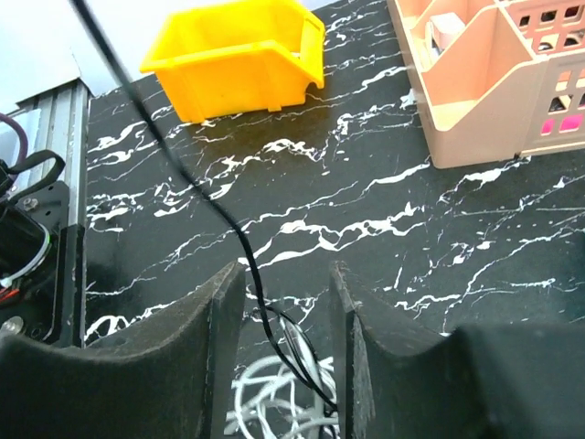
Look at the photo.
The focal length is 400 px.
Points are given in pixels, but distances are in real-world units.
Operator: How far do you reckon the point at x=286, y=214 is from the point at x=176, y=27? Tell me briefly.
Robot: ~279mm
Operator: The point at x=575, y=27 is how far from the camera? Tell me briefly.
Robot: Approximately 316mm.
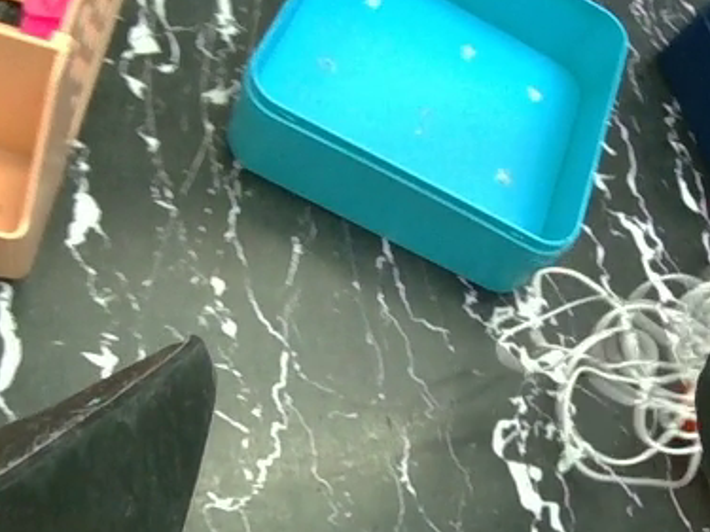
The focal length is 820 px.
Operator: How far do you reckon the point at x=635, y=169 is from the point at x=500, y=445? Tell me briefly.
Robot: ~218mm
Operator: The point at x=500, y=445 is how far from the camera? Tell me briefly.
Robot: Approximately 412mm.
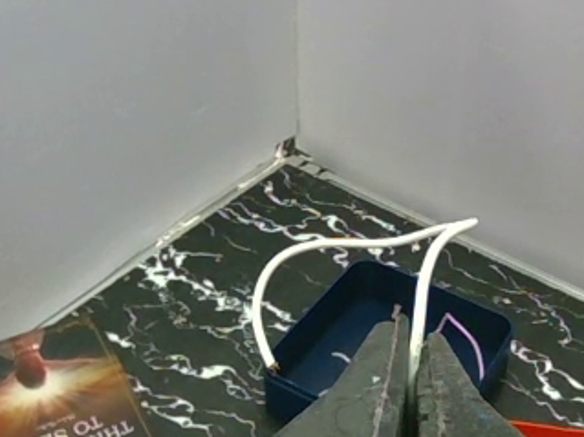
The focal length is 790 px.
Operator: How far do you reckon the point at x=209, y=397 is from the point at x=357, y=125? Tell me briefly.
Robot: ~421mm
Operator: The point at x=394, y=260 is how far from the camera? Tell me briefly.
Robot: Approximately 912mm.
